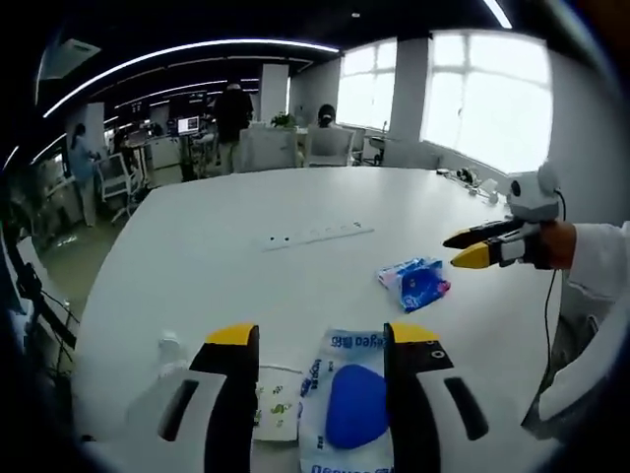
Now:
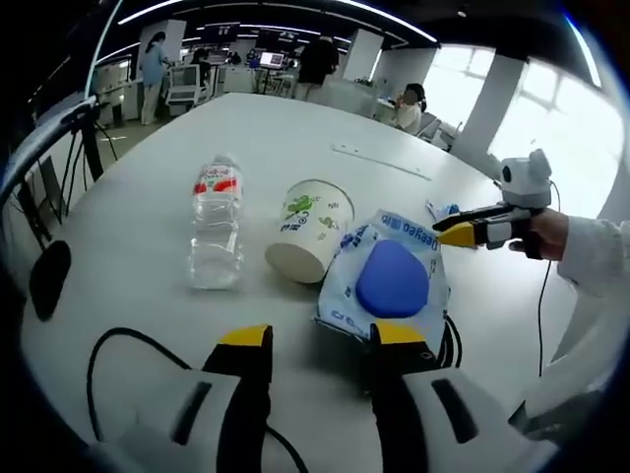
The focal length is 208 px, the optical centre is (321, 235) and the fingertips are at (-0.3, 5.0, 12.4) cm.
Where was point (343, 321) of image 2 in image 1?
[322, 471]
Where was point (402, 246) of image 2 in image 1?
[359, 366]
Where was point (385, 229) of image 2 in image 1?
[338, 352]
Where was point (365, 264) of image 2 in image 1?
[329, 404]
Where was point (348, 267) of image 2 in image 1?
[314, 419]
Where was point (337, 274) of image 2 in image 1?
[306, 433]
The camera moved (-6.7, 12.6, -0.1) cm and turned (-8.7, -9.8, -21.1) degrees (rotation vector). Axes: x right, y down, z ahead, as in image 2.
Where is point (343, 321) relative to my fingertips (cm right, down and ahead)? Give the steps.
Same point in image 1: (322, 471)
Lens distortion: too large to triangulate
Depth ≈ 12.8 cm
Right of the camera ≈ 1.4 cm
Down from the camera ≈ 5.7 cm
Offset = (right, down, depth) - fingertips = (1.4, 5.7, 12.8) - (-0.3, 5.0, 12.4) = (1.7, 0.7, 0.4) cm
Between the fingers? yes
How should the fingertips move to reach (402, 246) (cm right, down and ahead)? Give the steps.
Same point in image 1: (359, 366)
Lens distortion: too large to triangulate
Depth ≈ 23.3 cm
Right of the camera ≈ 9.5 cm
Down from the camera ≈ 1.4 cm
Offset = (right, down, depth) - fingertips = (9.5, 1.4, 23.3) - (-0.3, 5.0, 12.4) = (9.8, -3.6, 10.9) cm
Between the fingers? no
